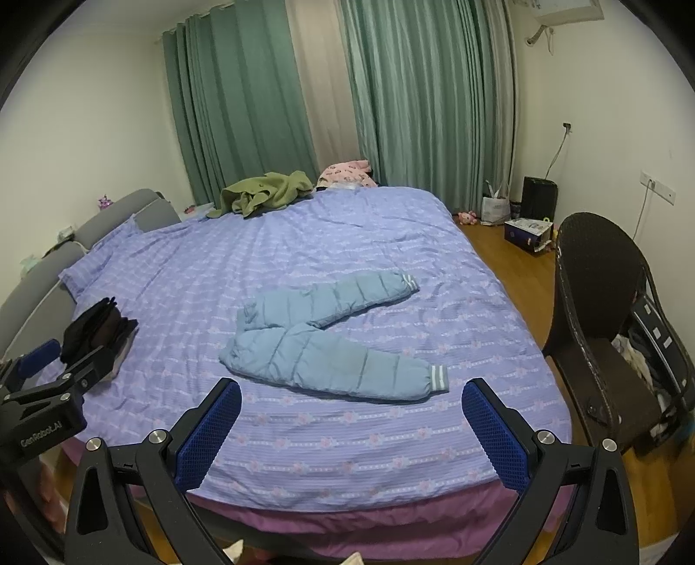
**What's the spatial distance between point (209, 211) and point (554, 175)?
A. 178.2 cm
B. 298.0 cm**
B

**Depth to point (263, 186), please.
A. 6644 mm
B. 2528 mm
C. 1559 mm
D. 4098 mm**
C

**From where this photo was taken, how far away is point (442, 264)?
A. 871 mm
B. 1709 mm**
A

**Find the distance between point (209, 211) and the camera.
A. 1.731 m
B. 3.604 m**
A

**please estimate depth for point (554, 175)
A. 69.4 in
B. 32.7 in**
A

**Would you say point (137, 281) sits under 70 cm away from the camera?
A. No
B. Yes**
A

